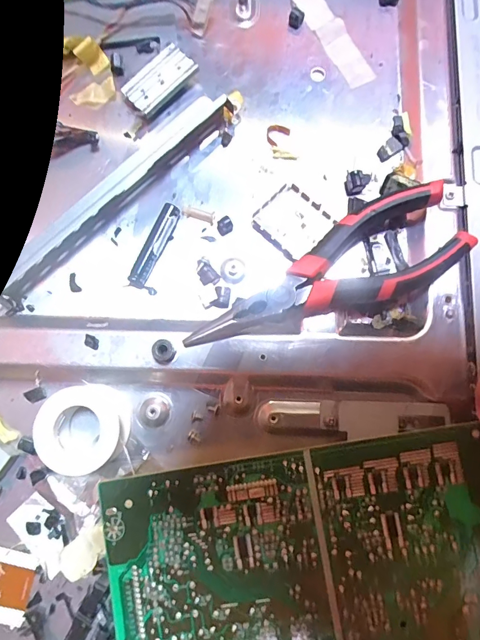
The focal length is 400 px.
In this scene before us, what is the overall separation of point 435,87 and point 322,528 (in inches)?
10.19

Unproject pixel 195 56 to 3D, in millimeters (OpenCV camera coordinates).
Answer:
(-29, -173, 260)

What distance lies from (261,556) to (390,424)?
92 millimetres

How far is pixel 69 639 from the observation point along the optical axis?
0.20m

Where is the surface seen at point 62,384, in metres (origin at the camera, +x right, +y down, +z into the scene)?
(-0.101, 0.037, 0.225)

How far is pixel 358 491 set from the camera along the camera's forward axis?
18.5cm

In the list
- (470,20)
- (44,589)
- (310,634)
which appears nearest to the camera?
(310,634)

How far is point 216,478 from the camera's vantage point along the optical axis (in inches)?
7.44

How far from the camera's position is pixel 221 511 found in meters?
0.19

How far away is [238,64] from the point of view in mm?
255

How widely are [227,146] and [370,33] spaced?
0.12 metres

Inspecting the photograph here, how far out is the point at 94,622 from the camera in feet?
0.66

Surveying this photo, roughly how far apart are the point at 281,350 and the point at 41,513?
15.7cm

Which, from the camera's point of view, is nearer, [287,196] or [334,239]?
[334,239]

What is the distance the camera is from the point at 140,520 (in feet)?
0.62

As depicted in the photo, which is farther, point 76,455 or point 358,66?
point 358,66

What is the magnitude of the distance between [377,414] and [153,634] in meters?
0.15

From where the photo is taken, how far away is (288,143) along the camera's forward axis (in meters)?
0.24

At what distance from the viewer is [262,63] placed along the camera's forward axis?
25.3cm

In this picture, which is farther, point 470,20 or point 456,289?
point 470,20

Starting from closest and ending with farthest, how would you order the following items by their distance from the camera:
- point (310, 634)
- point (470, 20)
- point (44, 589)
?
point (310, 634) < point (44, 589) < point (470, 20)

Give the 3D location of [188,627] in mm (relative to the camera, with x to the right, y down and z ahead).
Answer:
(-24, 141, 182)

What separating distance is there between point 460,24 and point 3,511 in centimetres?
39.4
